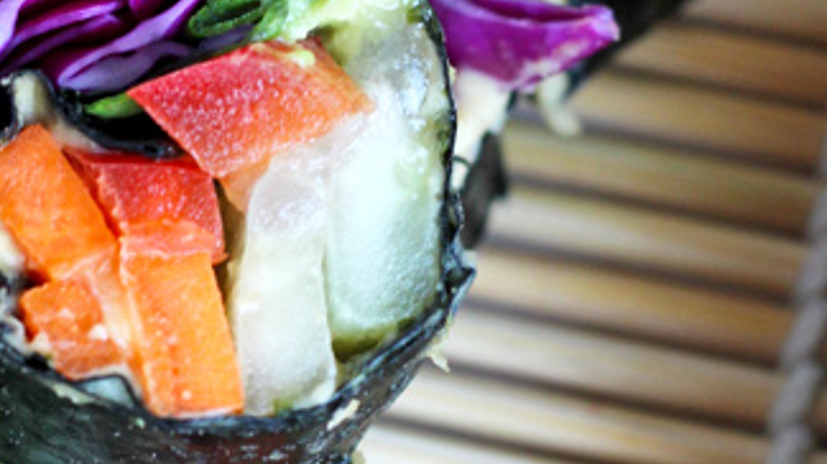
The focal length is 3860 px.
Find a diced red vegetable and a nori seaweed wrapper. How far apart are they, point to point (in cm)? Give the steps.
Diced red vegetable: pixel (248, 103), depth ~ 27.2 cm
Nori seaweed wrapper: pixel (77, 411), depth ~ 26.7 cm
Difference in the image plane ~ 2.5 cm
Depth difference = 27.2 - 26.7 = 0.5 cm
Distance = sqrt(difference in the image plane**2 + depth difference**2) = sqrt(2.5**2 + 0.5**2) = 2.5 cm
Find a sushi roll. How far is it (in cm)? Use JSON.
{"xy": [164, 187], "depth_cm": 27.1}
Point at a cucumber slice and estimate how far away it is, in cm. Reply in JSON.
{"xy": [284, 281], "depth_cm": 27.1}
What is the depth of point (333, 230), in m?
0.273
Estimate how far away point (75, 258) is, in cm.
27.0
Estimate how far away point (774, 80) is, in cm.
33.5
